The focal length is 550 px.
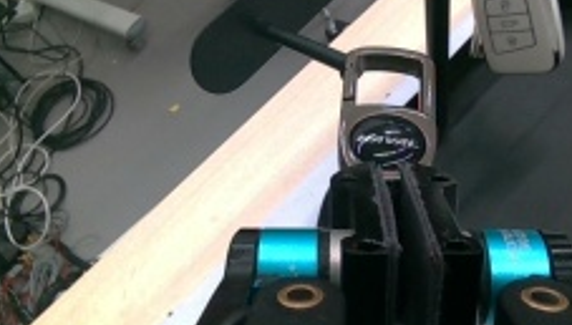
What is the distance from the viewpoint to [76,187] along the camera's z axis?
4.226ft

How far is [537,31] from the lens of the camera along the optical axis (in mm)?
253

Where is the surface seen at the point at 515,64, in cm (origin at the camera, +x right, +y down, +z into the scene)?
(11.8, -5.1, 27.4)

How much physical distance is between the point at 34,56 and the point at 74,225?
1.991ft

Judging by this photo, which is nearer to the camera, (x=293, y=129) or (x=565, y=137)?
(x=565, y=137)

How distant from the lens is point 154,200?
3.945 feet

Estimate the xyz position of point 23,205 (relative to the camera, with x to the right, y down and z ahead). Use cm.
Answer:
(-59.1, 9.9, 129.3)

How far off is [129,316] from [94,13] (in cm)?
130.7

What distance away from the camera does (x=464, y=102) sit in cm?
34.6

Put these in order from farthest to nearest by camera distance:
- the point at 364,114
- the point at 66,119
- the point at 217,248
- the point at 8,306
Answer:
the point at 66,119, the point at 8,306, the point at 217,248, the point at 364,114

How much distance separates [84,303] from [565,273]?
357mm

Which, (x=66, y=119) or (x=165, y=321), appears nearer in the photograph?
(x=165, y=321)

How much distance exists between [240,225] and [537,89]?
0.213 metres

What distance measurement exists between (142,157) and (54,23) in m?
0.632

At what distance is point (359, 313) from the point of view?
0.078 meters

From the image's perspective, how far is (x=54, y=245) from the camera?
1210 millimetres

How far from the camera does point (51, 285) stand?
3.755 feet

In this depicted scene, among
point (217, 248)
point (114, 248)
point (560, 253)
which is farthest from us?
point (114, 248)

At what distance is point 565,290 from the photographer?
0.068 m

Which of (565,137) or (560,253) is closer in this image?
(560,253)

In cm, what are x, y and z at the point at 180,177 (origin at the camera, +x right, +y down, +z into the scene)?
(-22.6, 3.4, 121.5)

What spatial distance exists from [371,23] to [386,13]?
15 mm

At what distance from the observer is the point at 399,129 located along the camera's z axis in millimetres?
164
